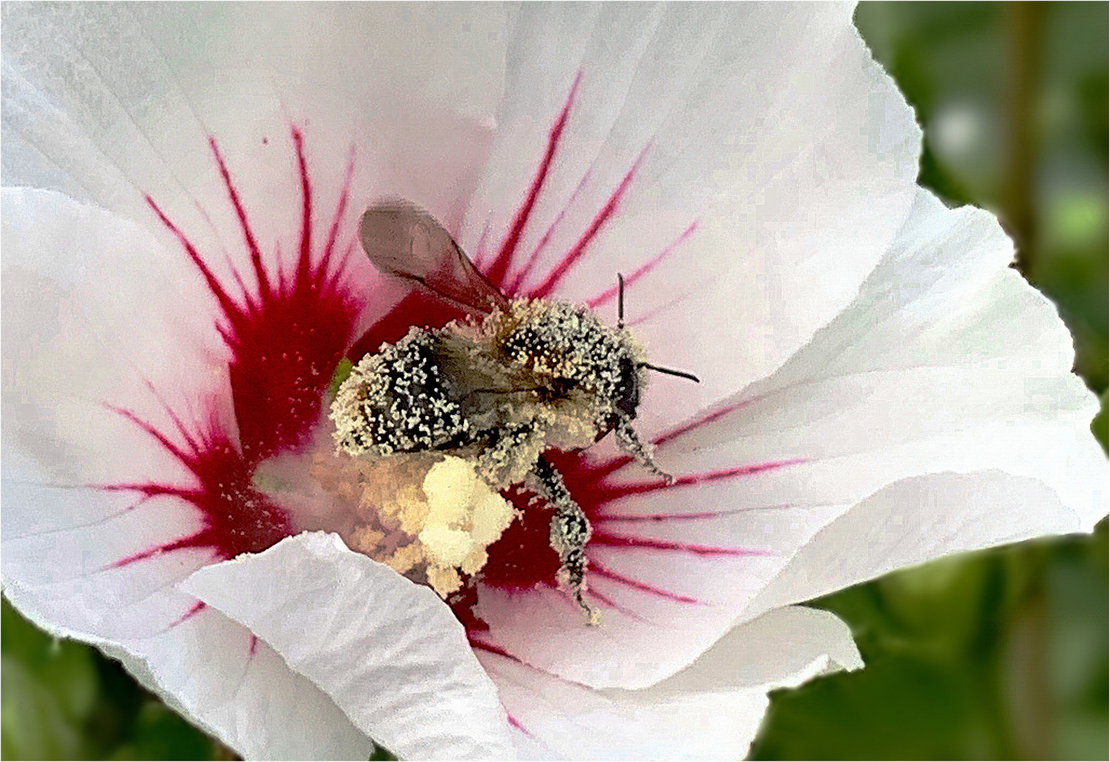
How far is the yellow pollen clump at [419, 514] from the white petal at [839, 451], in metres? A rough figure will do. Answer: Straight line: 0.02m.
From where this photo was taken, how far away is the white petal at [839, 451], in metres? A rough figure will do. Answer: It's roughly 0.12m from the lens.
